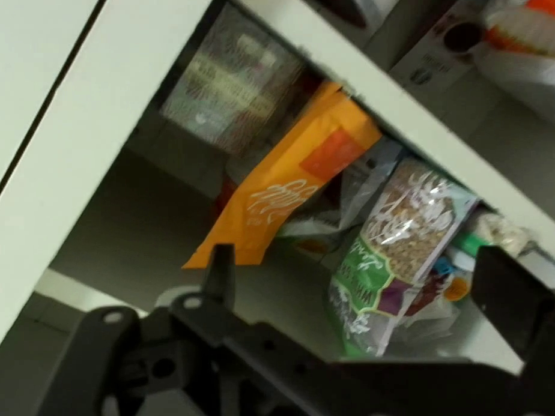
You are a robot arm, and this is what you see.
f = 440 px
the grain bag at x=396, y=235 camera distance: 386 millimeters
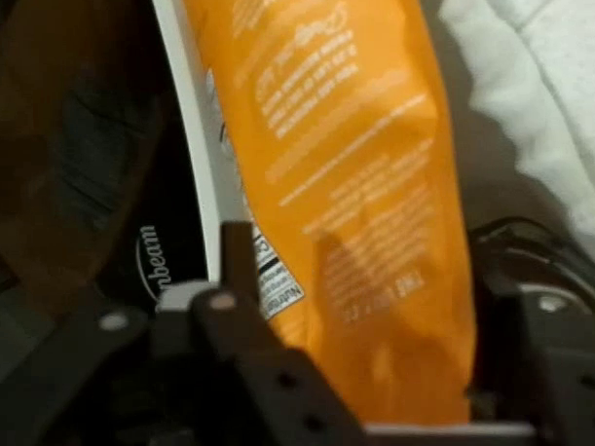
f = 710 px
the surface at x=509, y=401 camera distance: 129 millimeters
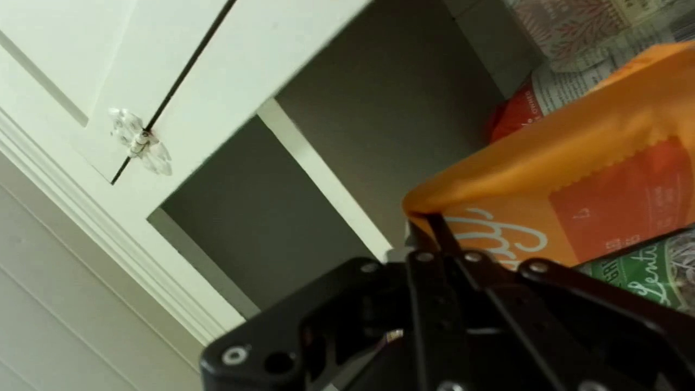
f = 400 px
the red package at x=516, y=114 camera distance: 336 millimeters
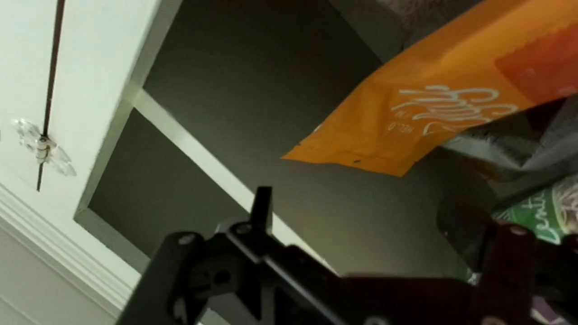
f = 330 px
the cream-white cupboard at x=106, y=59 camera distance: 182 millimeters
